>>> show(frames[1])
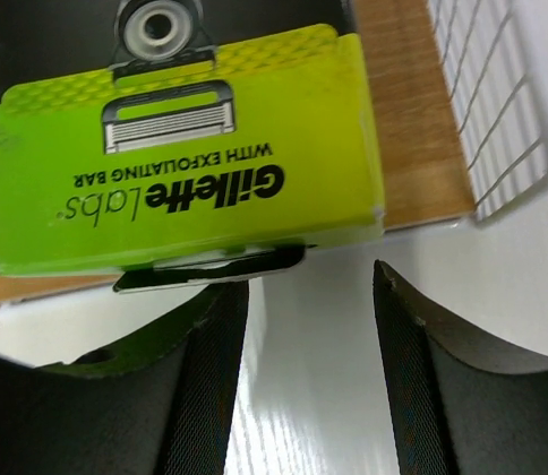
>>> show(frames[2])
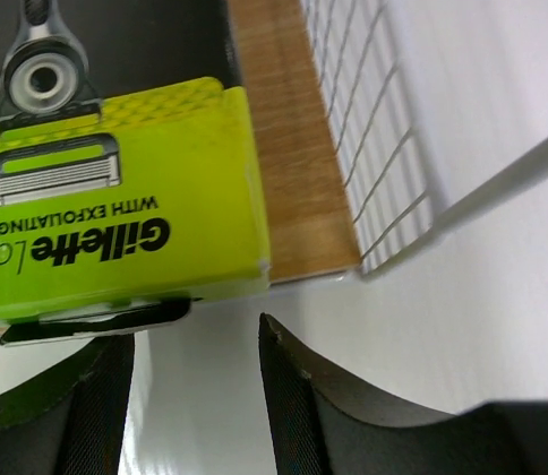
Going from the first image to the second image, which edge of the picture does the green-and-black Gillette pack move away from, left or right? Right
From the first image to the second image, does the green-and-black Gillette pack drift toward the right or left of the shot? Left
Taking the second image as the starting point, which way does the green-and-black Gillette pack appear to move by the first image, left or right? Right
